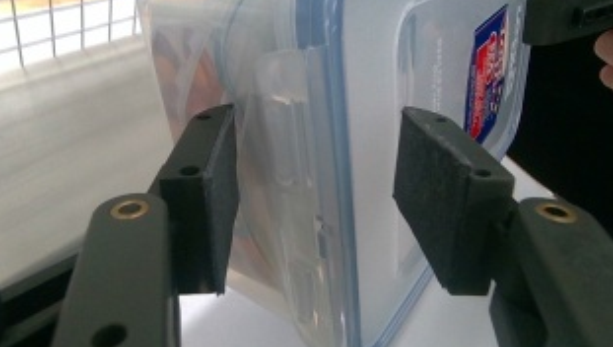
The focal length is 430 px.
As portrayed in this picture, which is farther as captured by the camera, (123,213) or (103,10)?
(103,10)

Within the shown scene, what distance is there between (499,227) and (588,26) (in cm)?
16.8

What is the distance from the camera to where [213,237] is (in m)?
0.082

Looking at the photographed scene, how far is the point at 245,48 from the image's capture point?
0.108m

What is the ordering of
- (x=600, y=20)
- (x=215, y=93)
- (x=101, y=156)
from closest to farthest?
(x=215, y=93), (x=600, y=20), (x=101, y=156)

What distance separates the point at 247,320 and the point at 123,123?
6.95 inches

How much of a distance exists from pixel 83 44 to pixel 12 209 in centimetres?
16.9

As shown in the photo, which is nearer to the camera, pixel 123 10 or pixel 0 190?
pixel 0 190

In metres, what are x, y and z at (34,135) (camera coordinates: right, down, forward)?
(-0.193, -0.027, 0.293)

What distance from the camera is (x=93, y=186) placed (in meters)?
0.289

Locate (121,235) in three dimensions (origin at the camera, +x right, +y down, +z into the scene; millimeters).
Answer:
(-30, 10, 68)

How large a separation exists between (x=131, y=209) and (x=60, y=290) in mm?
17

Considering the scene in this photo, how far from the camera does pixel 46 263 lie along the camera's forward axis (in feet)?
0.819

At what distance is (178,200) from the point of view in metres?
0.080

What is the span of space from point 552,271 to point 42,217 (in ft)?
0.933

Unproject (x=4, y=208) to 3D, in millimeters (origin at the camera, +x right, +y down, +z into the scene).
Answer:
(-187, 21, 258)

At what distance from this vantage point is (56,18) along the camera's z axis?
37.1cm

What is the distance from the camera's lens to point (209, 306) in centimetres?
28.8

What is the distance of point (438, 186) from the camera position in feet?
0.302

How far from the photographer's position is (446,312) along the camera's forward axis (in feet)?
1.191

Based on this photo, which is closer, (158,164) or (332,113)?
(332,113)

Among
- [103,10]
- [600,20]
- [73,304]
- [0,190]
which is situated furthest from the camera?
[103,10]

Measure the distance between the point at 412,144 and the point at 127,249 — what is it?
68 mm
